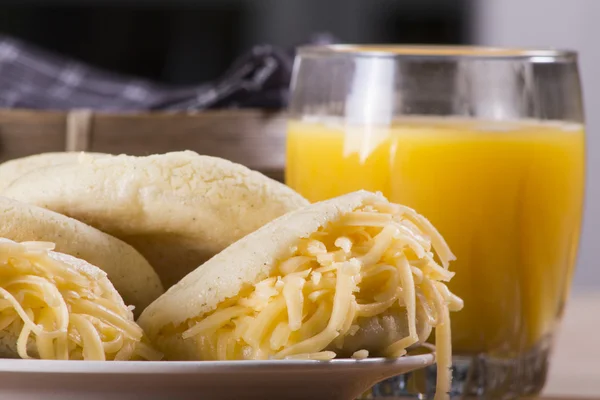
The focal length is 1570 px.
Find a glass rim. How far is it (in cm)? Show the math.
Pixel: (439, 52)
Edge pixels: (297, 48), (577, 54)
Apparent size = √((577 − 297)² + (54 − 48)²) = 280 px
Physical size ≈ 8.4 cm
Depth = focal length × physical size ÷ apparent size = 1570 × 8.4 ÷ 280 = 47.1 cm
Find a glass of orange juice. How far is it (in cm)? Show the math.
Pixel: (460, 180)
Edge pixels: (376, 45), (547, 369)
Apparent size = √((547 − 376)² + (369 − 45)²) = 366 px
Physical size ≈ 10.8 cm
Depth = focal length × physical size ÷ apparent size = 1570 × 10.8 ÷ 366 = 46.3 cm
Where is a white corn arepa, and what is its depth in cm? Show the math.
Pixel: (261, 269)
Edge pixels: (138, 320), (444, 242)
Apparent size = √((444 − 138)² + (320 − 242)²) = 316 px
Physical size ≈ 6.8 cm
Depth = focal length × physical size ÷ apparent size = 1570 × 6.8 ÷ 316 = 33.8 cm
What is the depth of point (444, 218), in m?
0.452
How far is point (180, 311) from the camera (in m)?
0.341
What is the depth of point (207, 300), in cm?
33.8
